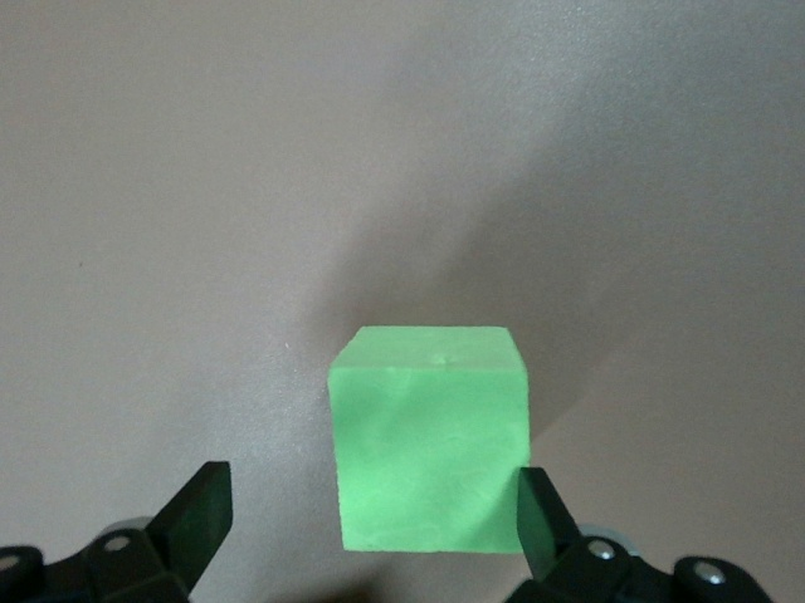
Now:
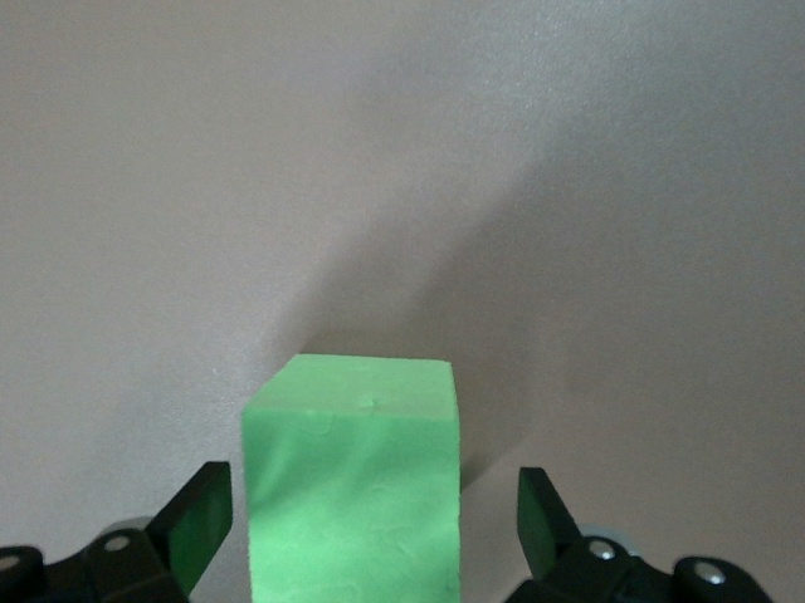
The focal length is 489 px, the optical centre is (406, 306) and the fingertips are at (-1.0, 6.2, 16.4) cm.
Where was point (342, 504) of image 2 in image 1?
[422, 453]
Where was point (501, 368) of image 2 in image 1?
[556, 332]
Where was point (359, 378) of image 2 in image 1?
[426, 342]
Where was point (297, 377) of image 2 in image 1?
[369, 343]
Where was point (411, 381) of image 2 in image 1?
[475, 343]
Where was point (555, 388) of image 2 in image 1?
[609, 349]
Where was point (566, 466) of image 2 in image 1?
[624, 422]
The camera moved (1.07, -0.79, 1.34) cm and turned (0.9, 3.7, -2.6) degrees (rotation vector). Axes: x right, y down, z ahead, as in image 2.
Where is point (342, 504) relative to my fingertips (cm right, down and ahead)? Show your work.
Same point in image 1: (422, 453)
Lens distortion: small
With the camera's turn undone = (422, 453) rotated by (-0.9, -3.7, 2.6) degrees = (384, 461)
Disparity in y = 461 - 504 = -43 px
Pixels from centre = 461 - 306 = 155 px
Depth = (focal length × move down - pixels from centre × move ahead) / disparity = (489 × (-0.79) - 155 × 1.34) / (-43) = (-386.31 - 207.7) / (-43) = -594.01 / (-43) = 13.8 cm
Right of the camera = (x - centre x) × depth / focal length = (342 - 406) × 13.8 / 489 = -1.8 cm
Down from the camera = (y - centre y) × depth / focal length = (504 - 306) × 13.8 / 489 = 5.6 cm
Offset = (right, down, depth) - fingertips = (-1.8, 5.6, 13.8) - (-1.0, 6.2, 16.4) = (-0.8, -0.6, -2.6) cm
Between the fingers? maybe
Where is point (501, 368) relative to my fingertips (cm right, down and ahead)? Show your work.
Same point in image 1: (556, 332)
Lens distortion: small
With the camera's turn undone = (556, 332) rotated by (-0.9, -3.7, 2.6) degrees = (521, 345)
Disparity in y = 345 - 368 = -23 px
Pixels from centre = 345 - 306 = 39 px
Depth = (focal length × move down - pixels from centre × move ahead) / disparity = (489 × (-0.79) - 39 × 1.34) / (-23) = (-386.31 - 52.26) / (-23) = -438.57 / (-23) = 19.1 cm
Right of the camera = (x - centre x) × depth / focal length = (501 - 406) × 19.1 / 489 = 3.7 cm
Down from the camera = (y - centre y) × depth / focal length = (368 - 306) × 19.1 / 489 = 2.4 cm
Offset = (right, down, depth) - fingertips = (3.7, 2.4, 19.1) - (-1.0, 6.2, 16.4) = (4.7, -3.8, 2.7) cm
Between the fingers? no
